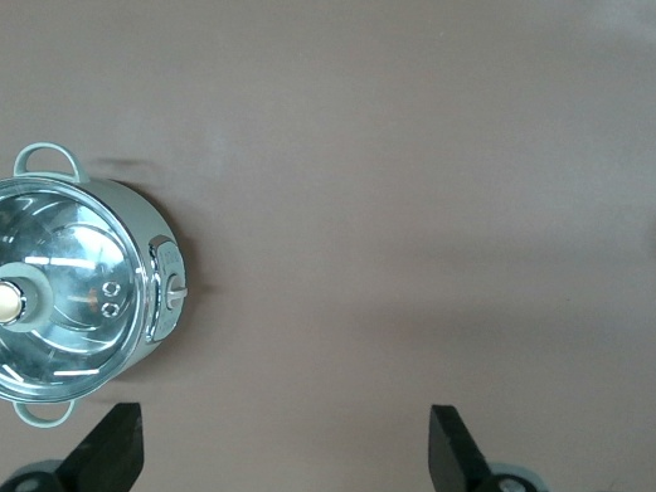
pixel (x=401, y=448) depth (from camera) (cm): 64.9
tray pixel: Not visible.
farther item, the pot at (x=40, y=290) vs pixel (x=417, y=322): pixel (x=417, y=322)
